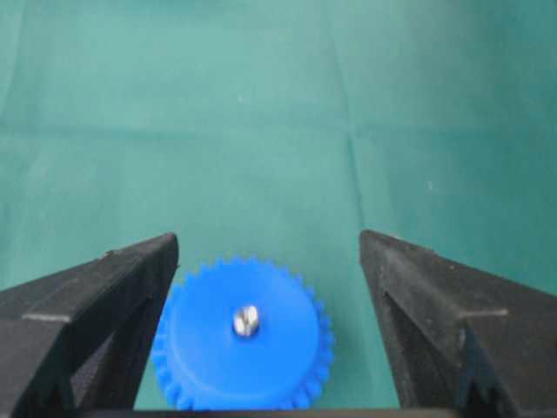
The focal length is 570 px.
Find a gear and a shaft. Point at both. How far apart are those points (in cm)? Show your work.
Gear: pixel (204, 353), depth ≈ 25.5 cm
Shaft: pixel (245, 321), depth ≈ 26.1 cm
Gap in the image plane ≈ 2.2 cm
Depth gap = 26.1 − 25.5 = 0.6 cm
Distance = √(gap in the image plane² + depth gap²) = √(2.2² + 0.6²) = 2.3 cm
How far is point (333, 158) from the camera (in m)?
0.363
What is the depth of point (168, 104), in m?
0.371
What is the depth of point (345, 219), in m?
0.344
